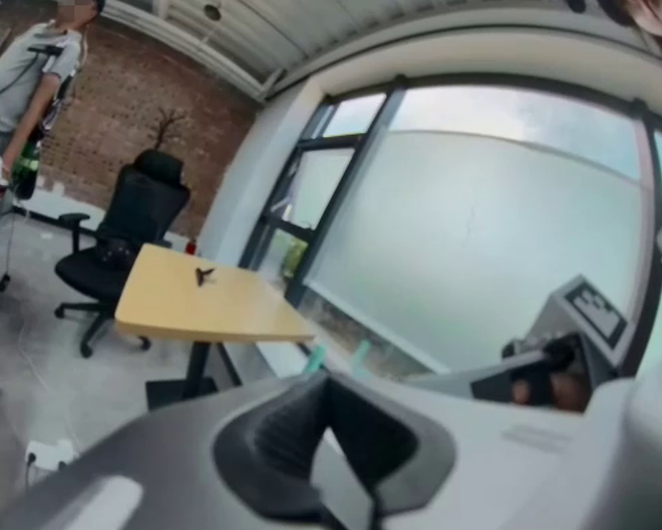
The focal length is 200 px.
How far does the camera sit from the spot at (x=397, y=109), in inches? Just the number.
53.7

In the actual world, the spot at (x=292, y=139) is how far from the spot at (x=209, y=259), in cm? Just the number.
154.1

